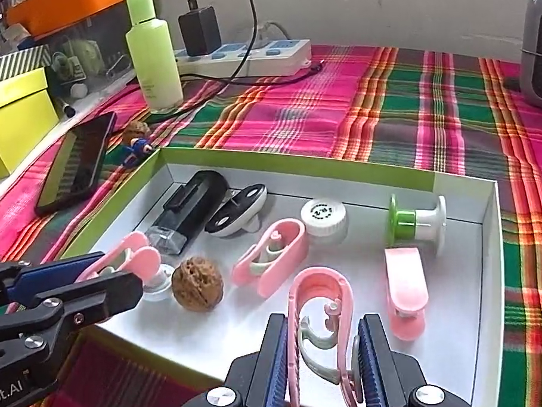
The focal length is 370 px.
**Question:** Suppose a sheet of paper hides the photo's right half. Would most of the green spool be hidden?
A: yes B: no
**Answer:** A

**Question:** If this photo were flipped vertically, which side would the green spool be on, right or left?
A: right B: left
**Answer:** A

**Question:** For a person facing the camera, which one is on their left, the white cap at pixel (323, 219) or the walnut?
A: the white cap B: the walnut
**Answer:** A

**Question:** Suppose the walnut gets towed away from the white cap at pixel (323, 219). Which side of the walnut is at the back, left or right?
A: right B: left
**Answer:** A

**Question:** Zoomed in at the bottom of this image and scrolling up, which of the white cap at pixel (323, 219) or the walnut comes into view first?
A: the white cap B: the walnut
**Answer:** B

